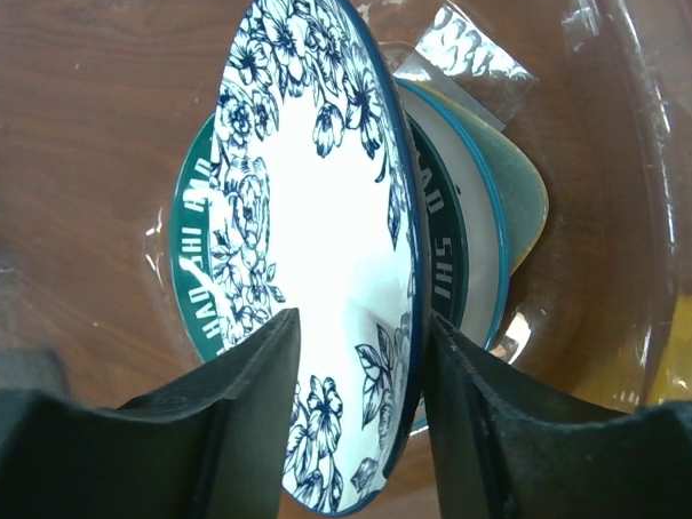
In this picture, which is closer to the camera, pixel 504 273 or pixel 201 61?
pixel 504 273

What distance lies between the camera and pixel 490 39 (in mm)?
244

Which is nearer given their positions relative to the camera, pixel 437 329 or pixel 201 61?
pixel 437 329

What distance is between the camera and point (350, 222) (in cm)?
14.8

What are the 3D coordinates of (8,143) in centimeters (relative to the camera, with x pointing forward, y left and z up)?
(56.5, 41.7, 14.3)

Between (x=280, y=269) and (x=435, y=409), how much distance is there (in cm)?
10.4

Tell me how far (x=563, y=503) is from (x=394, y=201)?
0.08 metres

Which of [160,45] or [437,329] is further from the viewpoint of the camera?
[160,45]

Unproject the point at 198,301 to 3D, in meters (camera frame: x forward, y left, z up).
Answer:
(0.281, 0.091, -0.026)

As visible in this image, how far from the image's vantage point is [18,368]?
512 millimetres

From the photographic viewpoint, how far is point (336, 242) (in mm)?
157

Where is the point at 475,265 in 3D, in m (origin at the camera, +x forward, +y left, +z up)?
(0.191, -0.055, -0.003)

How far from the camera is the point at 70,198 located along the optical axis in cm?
50.0

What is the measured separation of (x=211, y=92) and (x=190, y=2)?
0.08m

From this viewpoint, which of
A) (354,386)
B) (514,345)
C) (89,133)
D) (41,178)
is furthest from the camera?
(41,178)

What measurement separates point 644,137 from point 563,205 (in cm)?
4.8

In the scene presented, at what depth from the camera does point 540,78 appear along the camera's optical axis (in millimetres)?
233

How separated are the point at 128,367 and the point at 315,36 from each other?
1.421 feet

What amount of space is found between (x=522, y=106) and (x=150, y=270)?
1.160ft

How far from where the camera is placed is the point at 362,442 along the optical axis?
0.13 metres

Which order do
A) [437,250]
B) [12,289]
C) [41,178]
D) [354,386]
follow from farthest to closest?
[12,289]
[41,178]
[437,250]
[354,386]

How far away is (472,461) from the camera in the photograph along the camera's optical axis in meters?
0.08

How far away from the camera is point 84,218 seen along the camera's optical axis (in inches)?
19.20
